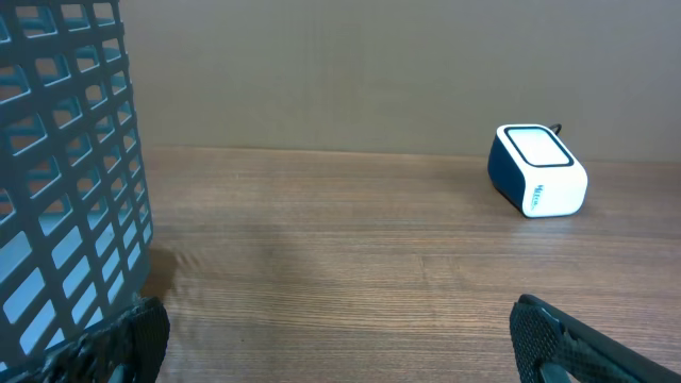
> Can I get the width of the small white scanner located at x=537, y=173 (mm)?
The width across the small white scanner located at x=537, y=173 works out to 146mm.
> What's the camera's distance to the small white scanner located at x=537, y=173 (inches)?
The camera is separated from the small white scanner located at x=537, y=173 by 17.0in.
